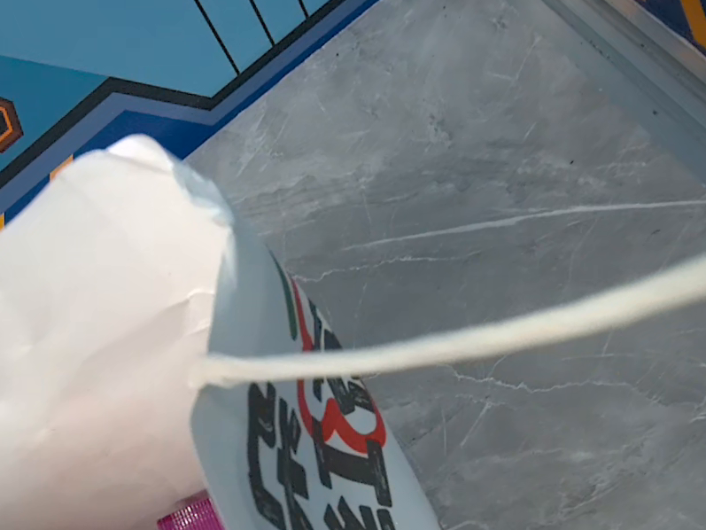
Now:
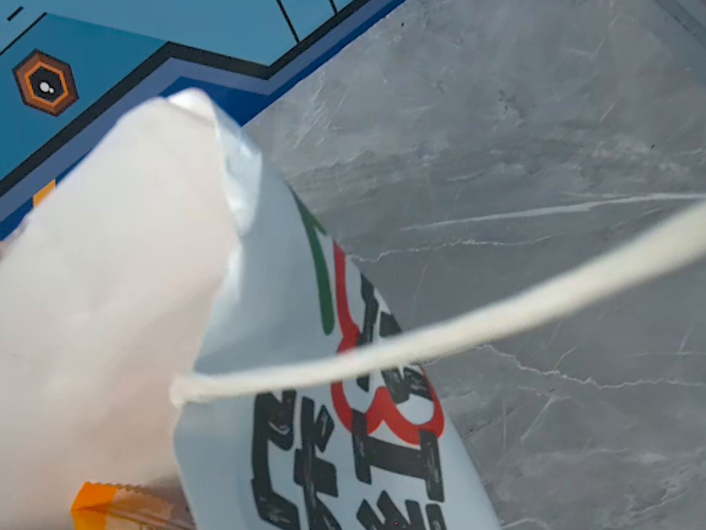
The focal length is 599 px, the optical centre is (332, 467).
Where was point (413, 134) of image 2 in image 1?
[350, 158]
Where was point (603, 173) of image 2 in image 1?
[527, 188]
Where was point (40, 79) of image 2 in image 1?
out of view
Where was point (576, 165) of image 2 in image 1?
[502, 182]
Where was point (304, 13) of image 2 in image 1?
[242, 47]
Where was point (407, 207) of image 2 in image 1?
[346, 228]
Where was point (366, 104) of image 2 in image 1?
[305, 131]
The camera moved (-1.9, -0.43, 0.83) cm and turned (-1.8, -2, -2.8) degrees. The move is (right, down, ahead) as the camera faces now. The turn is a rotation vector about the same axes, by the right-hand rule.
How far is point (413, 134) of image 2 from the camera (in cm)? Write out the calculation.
Same point in image 1: (350, 158)
Lens distortion: small, but non-square pixels can throw off triangulation
Depth ≈ 44.5 cm
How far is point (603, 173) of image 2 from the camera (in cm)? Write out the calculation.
Same point in image 1: (527, 188)
Lens distortion: small, but non-square pixels can throw off triangulation
Depth ≈ 36.9 cm
